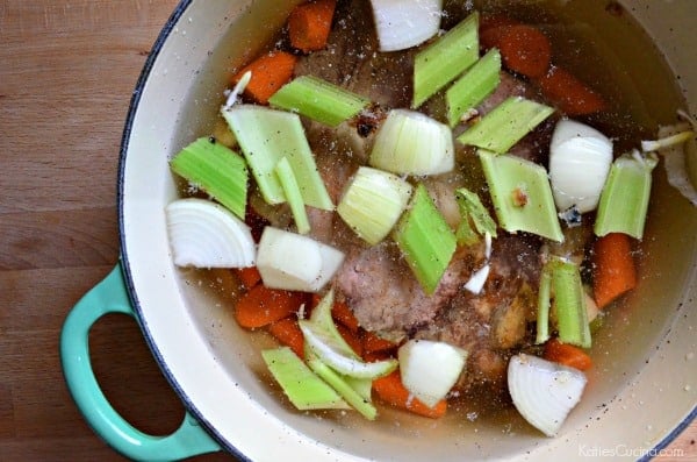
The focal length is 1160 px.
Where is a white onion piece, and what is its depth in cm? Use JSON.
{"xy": [579, 165], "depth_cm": 59.7}
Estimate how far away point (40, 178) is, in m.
0.602
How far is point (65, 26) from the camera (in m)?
0.598
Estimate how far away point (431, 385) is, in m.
0.594
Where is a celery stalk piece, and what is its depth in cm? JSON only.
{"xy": [277, 146], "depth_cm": 58.6}
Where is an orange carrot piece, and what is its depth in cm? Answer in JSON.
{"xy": [612, 268], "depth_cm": 60.9}
